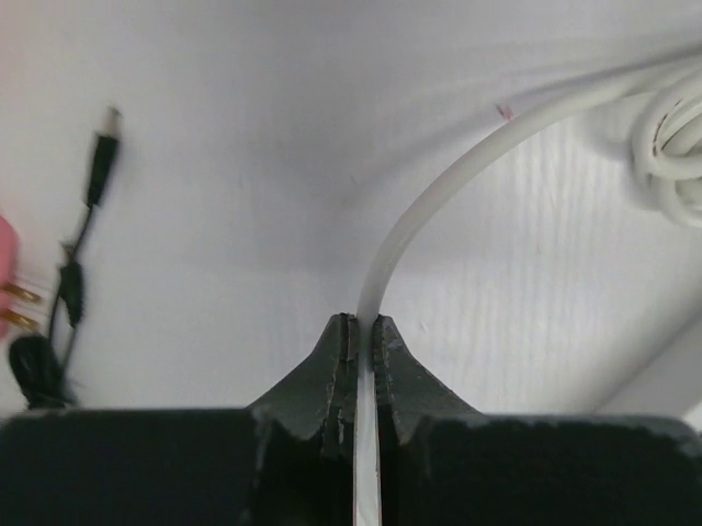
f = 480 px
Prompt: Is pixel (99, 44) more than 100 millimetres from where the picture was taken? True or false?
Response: True.

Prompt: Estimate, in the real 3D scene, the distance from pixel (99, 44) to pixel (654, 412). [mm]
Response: Measured in 3D, the distance from pixel (99, 44) to pixel (654, 412) is 241 millimetres.

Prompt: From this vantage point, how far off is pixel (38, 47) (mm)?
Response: The z-distance from the camera to pixel (38, 47) is 176 millimetres.

